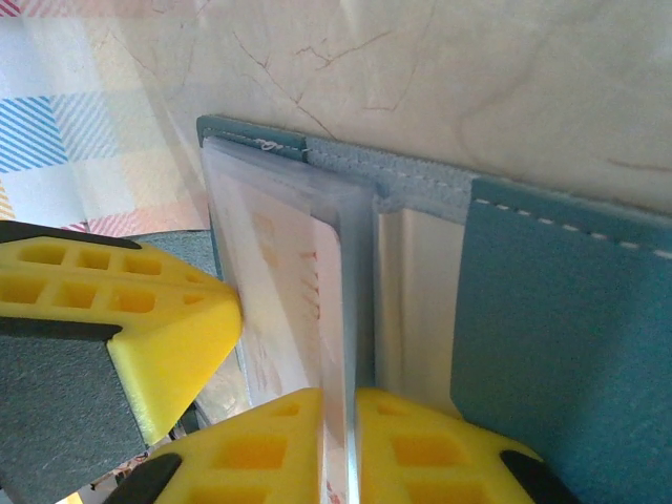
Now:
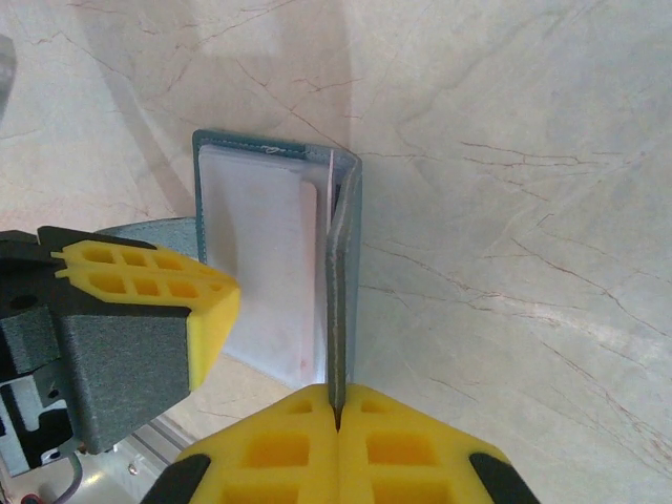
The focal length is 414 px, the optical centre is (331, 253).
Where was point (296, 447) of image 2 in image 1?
on the gripper
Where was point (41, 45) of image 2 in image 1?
[102, 48]
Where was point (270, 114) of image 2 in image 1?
[275, 111]
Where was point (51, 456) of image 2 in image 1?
moved
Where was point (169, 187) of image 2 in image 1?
[200, 206]
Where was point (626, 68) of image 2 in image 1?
out of view
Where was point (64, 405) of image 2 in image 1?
out of view
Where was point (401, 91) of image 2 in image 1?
[462, 47]
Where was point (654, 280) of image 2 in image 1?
out of view
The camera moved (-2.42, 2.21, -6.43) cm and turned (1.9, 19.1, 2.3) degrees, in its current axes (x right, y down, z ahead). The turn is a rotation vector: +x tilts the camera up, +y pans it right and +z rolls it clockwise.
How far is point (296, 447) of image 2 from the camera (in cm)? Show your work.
Match in image 1: it moves with the camera, so can't triangulate
Depth: about 7.1 cm
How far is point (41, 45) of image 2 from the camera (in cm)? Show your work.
Match in image 1: (102, 48)
Lens distortion: small
With the camera's turn undone = (102, 48) rotated by (-1.9, -19.1, -2.3) degrees = (-134, 20)
Disparity in x = -134 - 41 = -175 px
Pixels from centre = -134 - 331 = -465 px
Depth = (focal length * move right - pixels from centre * move ahead) / disparity = (414 * (-2.42) - (-465) * (-6.43)) / (-175) = (-1001.88 - 2989.95) / (-175) = -3991.83 / (-175) = 22.8 cm
